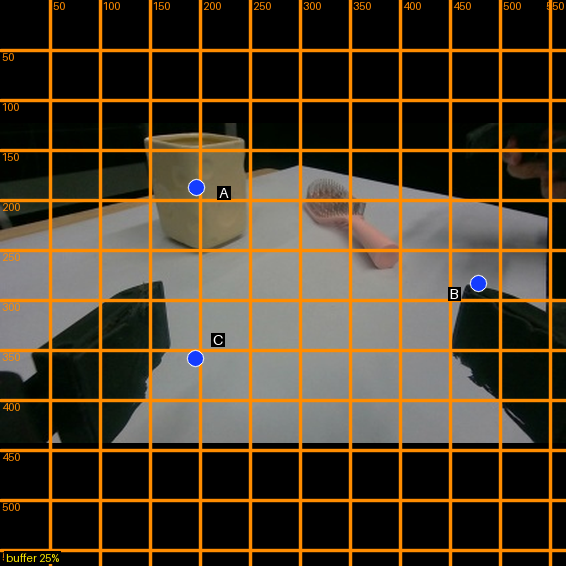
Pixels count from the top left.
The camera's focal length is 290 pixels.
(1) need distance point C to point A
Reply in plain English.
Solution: Measured point to point, point C and point A are 16.8cm apart.
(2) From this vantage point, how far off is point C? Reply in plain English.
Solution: Along the camera's viewing axis, point C is 20.1cm out.
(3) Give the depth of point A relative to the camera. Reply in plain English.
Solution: Looking through the camera, point A is about 28.1cm away.
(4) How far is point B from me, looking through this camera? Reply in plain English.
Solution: The distance from the camera to point B is 29.8cm.
